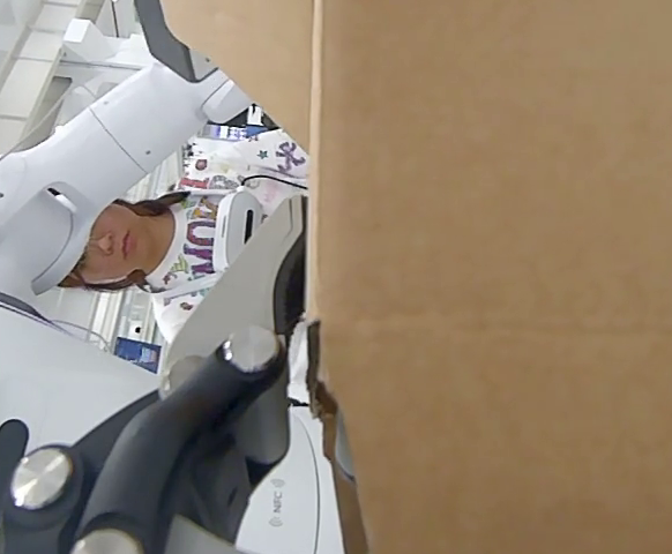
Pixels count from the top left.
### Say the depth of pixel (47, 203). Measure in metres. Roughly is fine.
0.53

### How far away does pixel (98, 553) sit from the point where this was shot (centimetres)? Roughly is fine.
6

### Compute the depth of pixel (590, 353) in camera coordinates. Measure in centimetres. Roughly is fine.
7

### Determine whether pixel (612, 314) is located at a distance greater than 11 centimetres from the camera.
no

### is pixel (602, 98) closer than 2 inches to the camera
no

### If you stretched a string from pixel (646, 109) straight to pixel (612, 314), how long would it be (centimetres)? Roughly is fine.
4

